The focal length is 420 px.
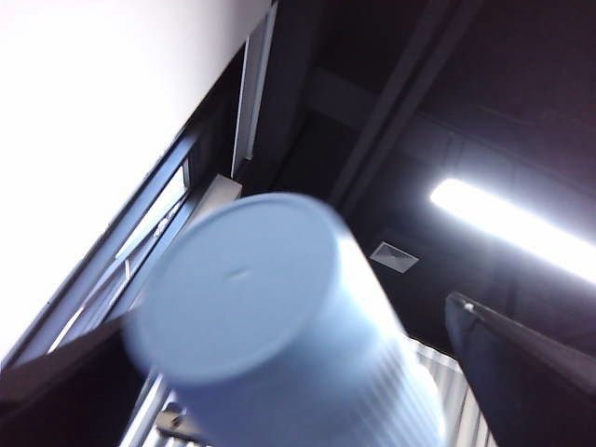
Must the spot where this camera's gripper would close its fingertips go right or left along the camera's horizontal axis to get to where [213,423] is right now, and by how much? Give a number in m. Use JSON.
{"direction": "left", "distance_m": 0.018}

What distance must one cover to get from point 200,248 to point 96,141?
49.81 inches

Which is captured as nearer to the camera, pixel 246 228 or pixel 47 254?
pixel 246 228

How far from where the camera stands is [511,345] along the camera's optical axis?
0.092m

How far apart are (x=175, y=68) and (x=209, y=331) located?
4.884ft

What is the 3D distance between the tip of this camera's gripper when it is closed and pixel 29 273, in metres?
1.295

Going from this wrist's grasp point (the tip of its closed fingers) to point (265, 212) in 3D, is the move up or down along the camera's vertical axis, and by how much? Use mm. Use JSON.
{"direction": "up", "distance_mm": 30}

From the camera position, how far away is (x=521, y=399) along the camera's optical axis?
0.085 metres

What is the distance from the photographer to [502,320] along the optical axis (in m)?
0.098

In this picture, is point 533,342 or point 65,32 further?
point 65,32

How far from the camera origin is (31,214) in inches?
42.34

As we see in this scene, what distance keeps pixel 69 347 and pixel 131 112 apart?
1.353m

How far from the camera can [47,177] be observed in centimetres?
107.4

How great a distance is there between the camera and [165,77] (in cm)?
137.5

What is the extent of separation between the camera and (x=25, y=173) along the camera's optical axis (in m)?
0.995

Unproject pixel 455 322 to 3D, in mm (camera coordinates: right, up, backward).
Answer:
(40, -26, -113)

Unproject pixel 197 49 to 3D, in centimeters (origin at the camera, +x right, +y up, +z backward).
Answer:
(-37.8, 61.8, -150.2)

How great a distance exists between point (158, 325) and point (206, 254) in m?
0.018

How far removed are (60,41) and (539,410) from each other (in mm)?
1109

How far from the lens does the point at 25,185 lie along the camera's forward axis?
1.012 m

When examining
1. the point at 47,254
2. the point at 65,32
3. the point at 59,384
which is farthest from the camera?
the point at 47,254

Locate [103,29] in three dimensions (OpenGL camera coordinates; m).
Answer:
(-0.493, 0.479, -1.042)

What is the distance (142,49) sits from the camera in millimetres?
1214

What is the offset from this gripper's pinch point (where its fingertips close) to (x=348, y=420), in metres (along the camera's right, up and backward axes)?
(0.009, -0.014, 0.045)

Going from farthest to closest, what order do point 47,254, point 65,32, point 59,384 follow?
point 47,254, point 65,32, point 59,384

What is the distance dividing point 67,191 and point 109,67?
1.174 ft

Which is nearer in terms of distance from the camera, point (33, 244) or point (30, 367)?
point (30, 367)
